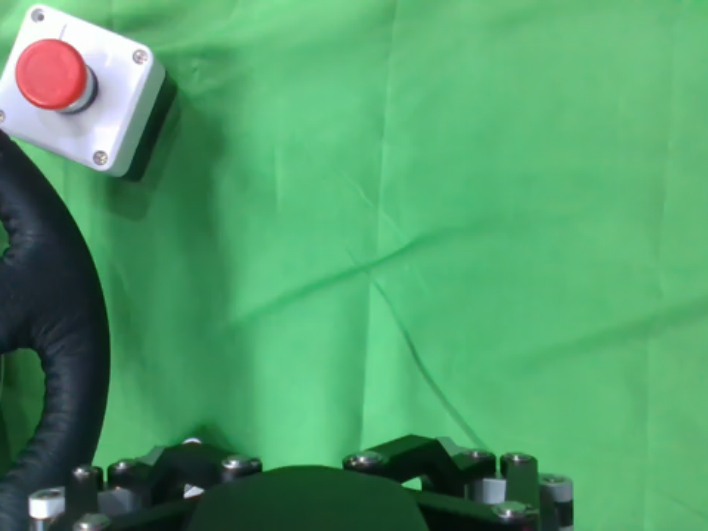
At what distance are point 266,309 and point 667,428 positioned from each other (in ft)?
0.87

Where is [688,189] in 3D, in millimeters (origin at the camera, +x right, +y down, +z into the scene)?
(210, -48, 434)

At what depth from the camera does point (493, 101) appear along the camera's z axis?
0.42 metres

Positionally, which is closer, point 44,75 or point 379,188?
point 44,75

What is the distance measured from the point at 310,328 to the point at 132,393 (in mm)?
118

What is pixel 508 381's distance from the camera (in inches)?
16.84

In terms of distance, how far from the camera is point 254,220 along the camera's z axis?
0.41m

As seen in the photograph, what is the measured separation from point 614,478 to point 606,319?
0.331ft

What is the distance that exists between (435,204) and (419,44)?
0.10 metres

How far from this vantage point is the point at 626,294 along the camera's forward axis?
432 millimetres

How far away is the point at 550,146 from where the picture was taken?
0.43 m

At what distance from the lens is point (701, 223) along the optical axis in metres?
0.43

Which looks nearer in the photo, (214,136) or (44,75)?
(44,75)

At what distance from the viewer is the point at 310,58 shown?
41.4 cm

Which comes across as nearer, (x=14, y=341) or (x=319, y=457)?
(x=14, y=341)

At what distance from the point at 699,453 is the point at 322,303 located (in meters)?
0.26

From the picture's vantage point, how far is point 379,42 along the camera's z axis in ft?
1.37

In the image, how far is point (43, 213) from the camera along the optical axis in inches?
12.50

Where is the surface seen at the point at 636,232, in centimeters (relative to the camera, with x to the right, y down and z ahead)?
(17.7, -2.1, 43.2)

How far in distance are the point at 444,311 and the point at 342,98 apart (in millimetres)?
149

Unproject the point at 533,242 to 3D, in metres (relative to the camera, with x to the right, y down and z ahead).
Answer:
(0.112, -0.014, 0.428)
